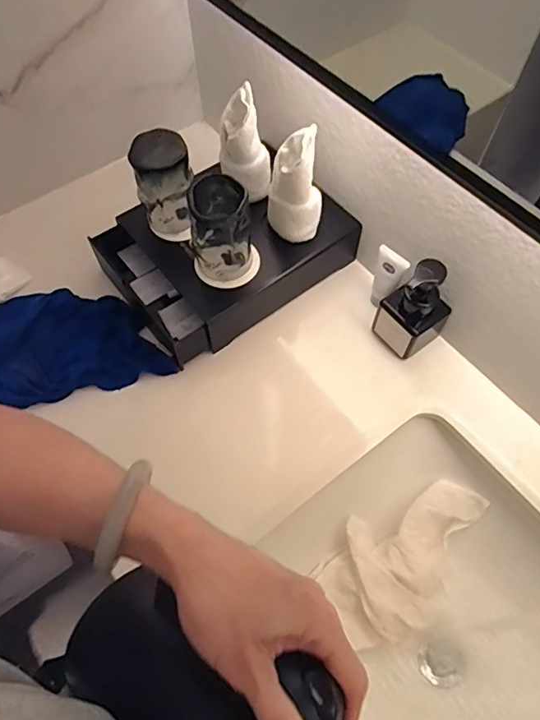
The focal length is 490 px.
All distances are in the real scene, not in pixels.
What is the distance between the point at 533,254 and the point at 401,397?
0.761ft

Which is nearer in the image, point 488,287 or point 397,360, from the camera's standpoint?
point 488,287

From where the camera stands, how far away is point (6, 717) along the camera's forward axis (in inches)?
8.55

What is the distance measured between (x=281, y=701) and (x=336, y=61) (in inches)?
41.21

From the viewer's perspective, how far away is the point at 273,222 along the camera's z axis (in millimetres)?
660

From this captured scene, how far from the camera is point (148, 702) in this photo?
32.1cm

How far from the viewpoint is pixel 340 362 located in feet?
2.182

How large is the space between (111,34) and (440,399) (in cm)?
67.2

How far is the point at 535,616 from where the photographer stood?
0.624 meters

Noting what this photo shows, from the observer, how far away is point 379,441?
61.6 cm

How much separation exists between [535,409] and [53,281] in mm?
686

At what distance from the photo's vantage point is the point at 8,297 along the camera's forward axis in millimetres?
698

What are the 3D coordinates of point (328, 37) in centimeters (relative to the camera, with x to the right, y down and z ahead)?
(11.1, -61.3, 93.7)

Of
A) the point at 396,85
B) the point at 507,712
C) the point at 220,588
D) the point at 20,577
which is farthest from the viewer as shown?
the point at 20,577

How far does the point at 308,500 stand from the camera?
58.3cm

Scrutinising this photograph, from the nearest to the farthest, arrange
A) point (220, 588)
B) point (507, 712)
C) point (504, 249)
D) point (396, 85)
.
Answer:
point (220, 588)
point (504, 249)
point (507, 712)
point (396, 85)

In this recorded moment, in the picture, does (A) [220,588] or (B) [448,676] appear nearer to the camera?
(A) [220,588]

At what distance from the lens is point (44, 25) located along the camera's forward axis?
2.075 feet

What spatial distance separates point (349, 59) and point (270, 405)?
2.439 ft

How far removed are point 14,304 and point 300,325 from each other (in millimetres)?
398

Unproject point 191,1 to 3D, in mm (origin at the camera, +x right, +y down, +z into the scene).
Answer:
(-116, -526, 722)

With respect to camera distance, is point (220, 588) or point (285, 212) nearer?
point (220, 588)

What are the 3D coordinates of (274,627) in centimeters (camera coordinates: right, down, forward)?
(0.2, 14.1, 26.0)
